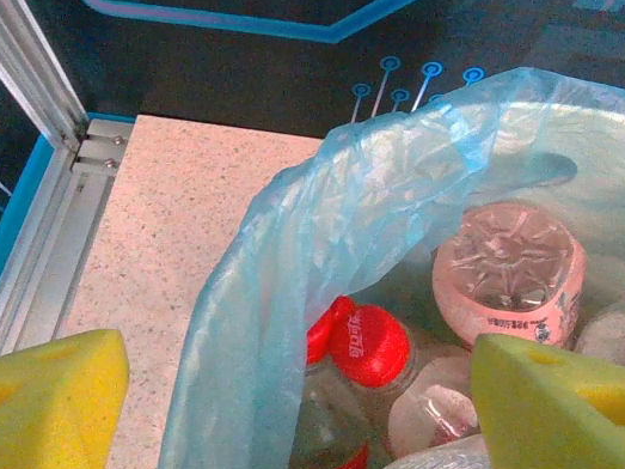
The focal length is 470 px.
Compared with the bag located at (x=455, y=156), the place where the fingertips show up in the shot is lower.
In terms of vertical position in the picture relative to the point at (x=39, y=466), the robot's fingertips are further up.
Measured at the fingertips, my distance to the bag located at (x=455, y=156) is 10.6 centimetres.
